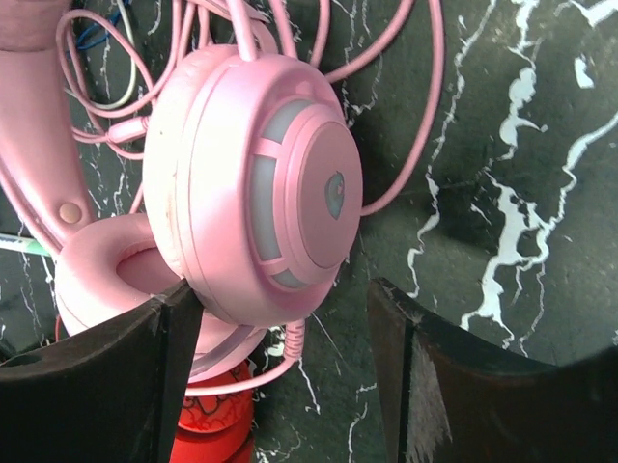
Question: Of the surface at (320, 176) and the surface at (504, 225), which one is farther from the camera?
Answer: The more distant is the surface at (504, 225).

Question: Along the viewing direction, how far away is the surface at (146, 342)? I need it in inches. A rough figure will do.
Answer: I'd say 4 inches.

Question: Which object lies further away from the lens, the surface at (501, 31) or the surface at (400, 367)?
Answer: The surface at (501, 31) lies farther out.

Question: Please determine how far apart the surface at (501, 31) and the surface at (379, 353) are. I need it in inches. A rough figure will do.
Answer: Best guess: 5 inches.

Question: distance from camera to the surface at (140, 104)? I need it in inches. A rough figure will do.
Answer: The surface at (140, 104) sits about 10 inches away.

Question: Check whether the distance from the camera to the surface at (379, 353) is below 2 inches. Reply YES or NO.
Answer: NO

Question: how far between the surface at (140, 104) and the surface at (320, 176)
I need it in inches. A rough figure will do.
Answer: I'd say 6 inches.

Question: How far is it from the surface at (400, 367) over to the surface at (504, 225)? I need it in inches. A rough figure will do.
Answer: 4 inches

